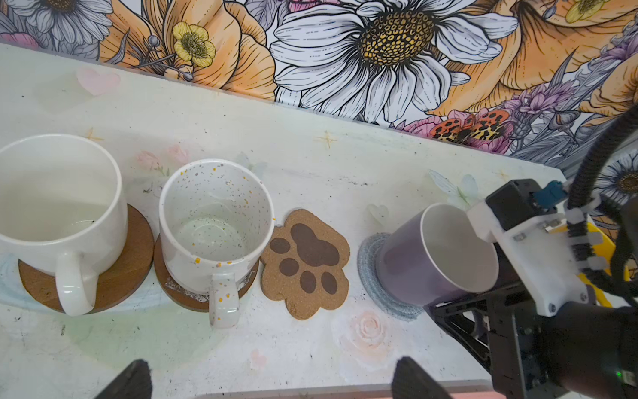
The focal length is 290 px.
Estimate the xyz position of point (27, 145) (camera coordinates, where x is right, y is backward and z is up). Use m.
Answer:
(-0.198, -0.169, 0.034)

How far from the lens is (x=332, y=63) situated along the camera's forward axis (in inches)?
18.23

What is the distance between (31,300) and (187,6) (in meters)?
0.358

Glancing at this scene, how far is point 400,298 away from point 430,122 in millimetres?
370

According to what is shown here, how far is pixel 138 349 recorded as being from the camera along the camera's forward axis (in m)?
0.228

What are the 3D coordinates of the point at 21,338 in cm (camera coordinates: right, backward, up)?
(-24.2, -19.6, -10.6)

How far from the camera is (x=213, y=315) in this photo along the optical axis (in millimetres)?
192

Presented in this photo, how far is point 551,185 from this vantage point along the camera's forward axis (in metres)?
0.248

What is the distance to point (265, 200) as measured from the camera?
0.242 meters

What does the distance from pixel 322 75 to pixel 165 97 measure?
0.243 metres

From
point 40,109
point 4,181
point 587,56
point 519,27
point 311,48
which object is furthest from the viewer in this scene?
point 587,56

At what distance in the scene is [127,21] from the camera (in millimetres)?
361

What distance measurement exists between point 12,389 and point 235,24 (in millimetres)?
431

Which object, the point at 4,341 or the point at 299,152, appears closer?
the point at 4,341

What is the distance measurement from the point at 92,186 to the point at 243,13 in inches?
11.35

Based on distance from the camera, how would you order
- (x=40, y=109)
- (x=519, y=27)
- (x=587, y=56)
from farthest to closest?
1. (x=587, y=56)
2. (x=519, y=27)
3. (x=40, y=109)

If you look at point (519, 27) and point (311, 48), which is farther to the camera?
point (519, 27)

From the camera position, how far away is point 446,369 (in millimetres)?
355

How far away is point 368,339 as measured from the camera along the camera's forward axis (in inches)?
13.00

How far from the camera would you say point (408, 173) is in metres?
0.514

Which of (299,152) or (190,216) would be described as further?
(299,152)

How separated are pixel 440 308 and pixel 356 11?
359 millimetres

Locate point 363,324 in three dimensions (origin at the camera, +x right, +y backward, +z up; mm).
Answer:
(47, -338, -134)
